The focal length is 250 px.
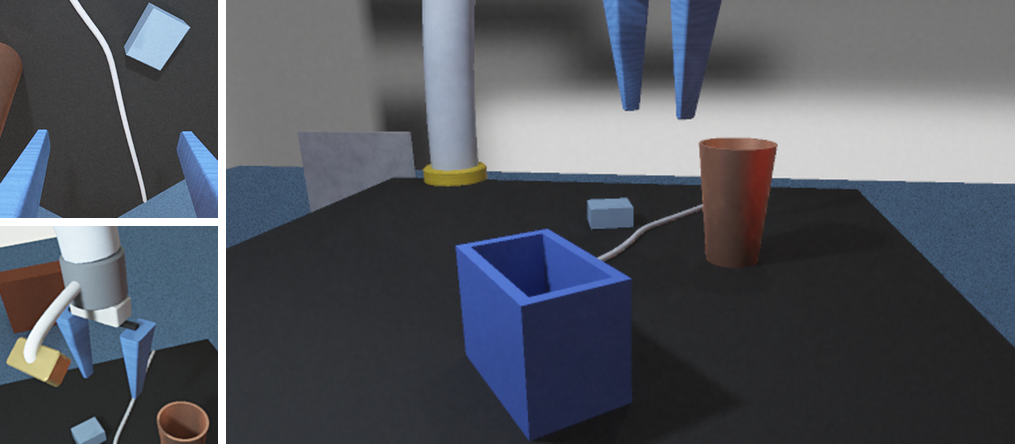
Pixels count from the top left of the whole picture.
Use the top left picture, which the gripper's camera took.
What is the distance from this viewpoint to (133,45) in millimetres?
227

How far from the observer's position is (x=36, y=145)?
139mm

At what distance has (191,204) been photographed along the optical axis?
1.971m

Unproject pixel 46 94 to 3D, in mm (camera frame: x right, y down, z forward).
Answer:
(-72, -17, 280)

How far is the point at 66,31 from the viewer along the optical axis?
240 mm

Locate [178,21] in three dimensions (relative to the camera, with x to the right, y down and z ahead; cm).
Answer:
(5.8, -7.5, 21.8)

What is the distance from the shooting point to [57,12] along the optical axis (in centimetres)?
23.0

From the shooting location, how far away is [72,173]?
356mm

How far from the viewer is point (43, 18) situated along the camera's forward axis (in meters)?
0.232

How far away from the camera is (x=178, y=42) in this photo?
0.228 m

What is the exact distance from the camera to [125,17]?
0.775 feet
